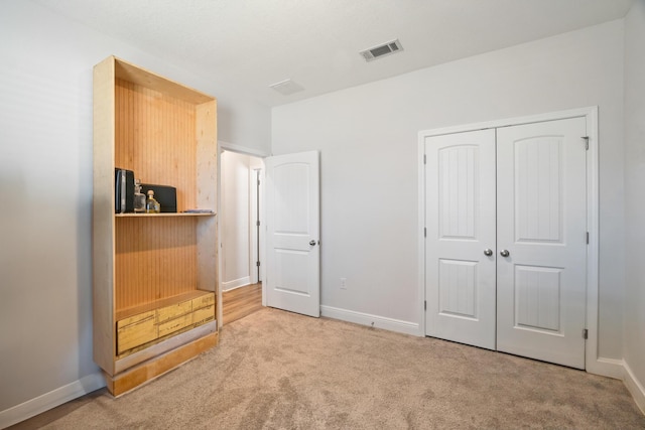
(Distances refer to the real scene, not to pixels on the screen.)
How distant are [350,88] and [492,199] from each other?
202 centimetres

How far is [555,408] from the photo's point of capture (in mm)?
1861

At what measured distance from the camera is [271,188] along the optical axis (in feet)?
12.7

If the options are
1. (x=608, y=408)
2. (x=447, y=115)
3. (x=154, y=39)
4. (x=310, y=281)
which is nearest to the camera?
(x=608, y=408)

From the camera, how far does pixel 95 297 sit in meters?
2.13

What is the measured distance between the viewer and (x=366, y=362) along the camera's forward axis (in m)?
2.46

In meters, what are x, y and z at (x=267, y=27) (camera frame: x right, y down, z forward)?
(-0.44, -1.51, 2.24)

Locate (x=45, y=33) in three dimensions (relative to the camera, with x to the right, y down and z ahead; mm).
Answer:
(-1947, -1277, 1961)

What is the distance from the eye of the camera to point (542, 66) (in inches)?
95.3

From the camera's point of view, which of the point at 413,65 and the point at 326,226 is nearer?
the point at 413,65

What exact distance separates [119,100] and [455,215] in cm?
318

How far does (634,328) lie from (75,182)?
4214 mm

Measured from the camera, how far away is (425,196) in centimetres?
291

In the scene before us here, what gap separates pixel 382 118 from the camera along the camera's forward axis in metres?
3.16

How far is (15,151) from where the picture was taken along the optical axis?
1.83 meters

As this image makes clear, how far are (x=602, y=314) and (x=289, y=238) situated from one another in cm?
310

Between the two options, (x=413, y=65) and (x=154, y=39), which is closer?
(x=154, y=39)

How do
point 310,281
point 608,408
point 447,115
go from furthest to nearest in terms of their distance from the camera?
1. point 310,281
2. point 447,115
3. point 608,408

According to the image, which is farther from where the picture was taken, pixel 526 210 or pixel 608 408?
pixel 526 210

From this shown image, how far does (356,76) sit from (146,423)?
3456 mm

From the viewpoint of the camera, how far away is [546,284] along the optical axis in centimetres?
243

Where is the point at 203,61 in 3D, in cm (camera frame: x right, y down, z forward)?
(-118, -152, 276)

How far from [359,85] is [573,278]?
9.25 ft
